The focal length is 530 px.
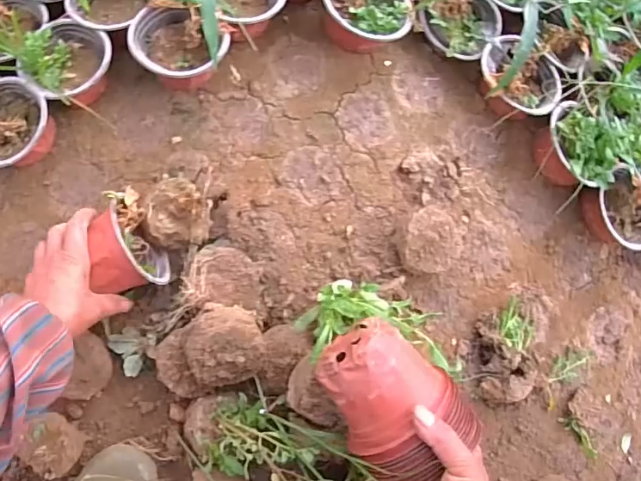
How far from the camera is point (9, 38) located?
0.450 m

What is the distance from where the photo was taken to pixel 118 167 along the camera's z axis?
0.547 m

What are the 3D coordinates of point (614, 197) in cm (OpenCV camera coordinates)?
(39.0, -8.1, 61.5)

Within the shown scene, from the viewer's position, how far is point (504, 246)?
61.1 centimetres

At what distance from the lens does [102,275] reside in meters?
0.457

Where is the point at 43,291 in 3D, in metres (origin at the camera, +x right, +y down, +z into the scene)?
(-0.237, 0.038, 0.409)

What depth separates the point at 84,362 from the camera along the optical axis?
1.545 ft

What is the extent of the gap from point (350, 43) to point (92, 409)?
0.514m

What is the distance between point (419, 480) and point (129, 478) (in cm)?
29.8

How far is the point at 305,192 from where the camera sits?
58.1 centimetres

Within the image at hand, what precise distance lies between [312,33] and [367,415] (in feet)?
1.423

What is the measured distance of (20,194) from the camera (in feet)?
1.710

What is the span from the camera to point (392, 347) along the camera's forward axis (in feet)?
1.266

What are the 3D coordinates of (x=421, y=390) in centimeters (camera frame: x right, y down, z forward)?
(7.9, 10.6, 38.1)

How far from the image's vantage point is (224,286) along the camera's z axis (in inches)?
19.52

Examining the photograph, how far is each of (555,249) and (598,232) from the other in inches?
2.96
